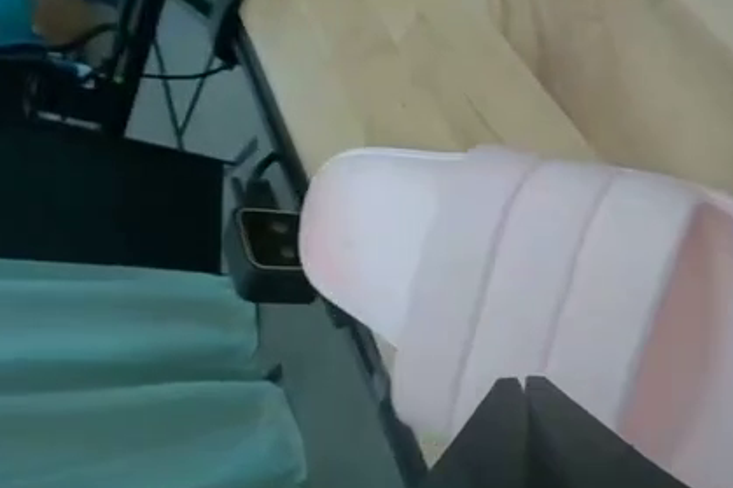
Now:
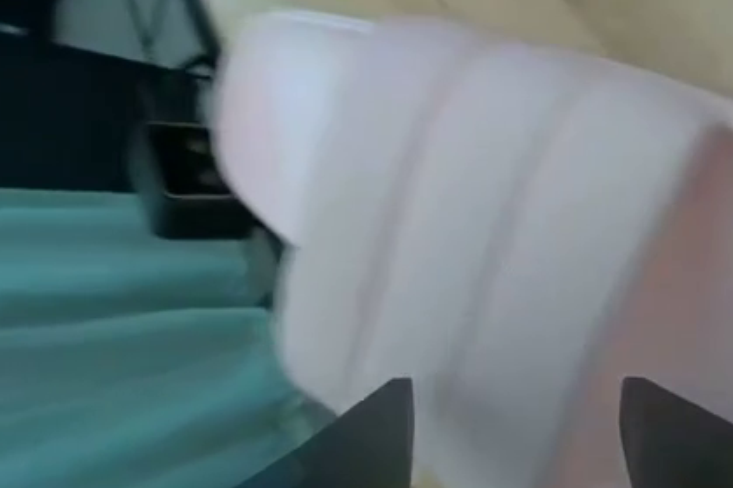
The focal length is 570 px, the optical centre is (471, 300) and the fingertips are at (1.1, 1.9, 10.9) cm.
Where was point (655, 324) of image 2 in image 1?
[668, 352]
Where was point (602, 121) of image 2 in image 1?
[627, 211]
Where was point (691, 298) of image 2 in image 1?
[695, 331]
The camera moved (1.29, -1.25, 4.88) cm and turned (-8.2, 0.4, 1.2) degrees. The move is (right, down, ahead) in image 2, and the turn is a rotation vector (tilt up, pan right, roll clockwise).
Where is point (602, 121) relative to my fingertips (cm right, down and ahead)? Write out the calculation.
Same point in image 1: (627, 211)
Lens distortion: too large to triangulate
Depth ≈ 10.3 cm
Right of the camera = (x − centre x) × depth ÷ focal length = (602 − 471) × 10.3 ÷ 570 = 2.4 cm
Down from the camera = (y − centre y) × depth ÷ focal length = (121 − 300) × 10.3 ÷ 570 = -3.2 cm
From the fingertips = (right, down, depth) − fingertips = (2.4, -3.2, 10.3) − (1.1, 1.9, 10.9) = (1.3, -5.1, -0.6) cm
Between the fingers? no
